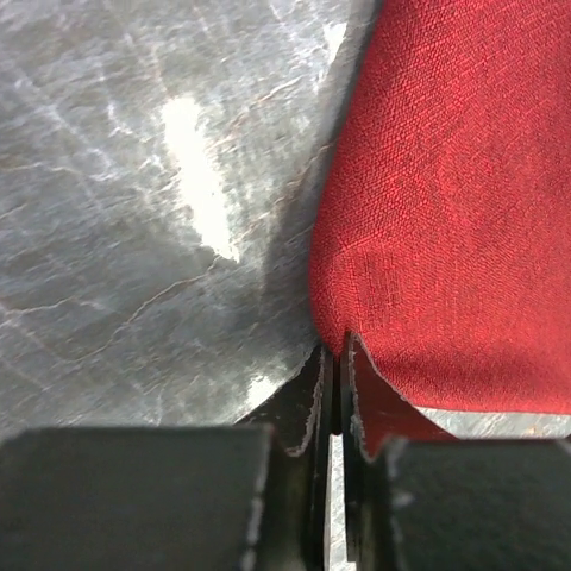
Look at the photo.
Q1. How much more forward travel do the fingers need to be level with the napkin at column 479, row 202? Answer in cm.
A1. 5.0 cm in the pointing direction.

Q2. Could you work out how far sideways the hand must move to line up with the napkin at column 479, row 202? Answer in cm.
A2. 5.1 cm right, more or less.

